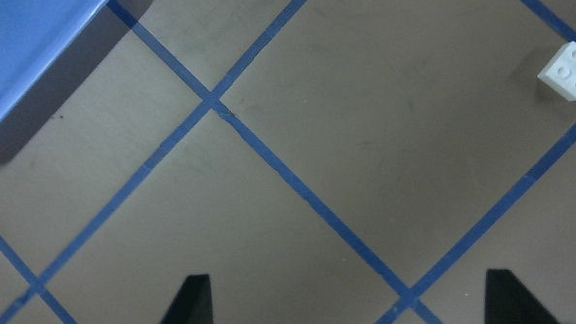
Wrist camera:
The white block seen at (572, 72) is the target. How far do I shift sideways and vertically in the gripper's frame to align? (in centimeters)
18.1 centimeters to the right and 7.4 centimeters up
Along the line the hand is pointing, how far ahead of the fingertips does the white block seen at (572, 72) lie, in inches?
7.3 inches
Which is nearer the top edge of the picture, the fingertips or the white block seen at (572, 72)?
the white block seen at (572, 72)
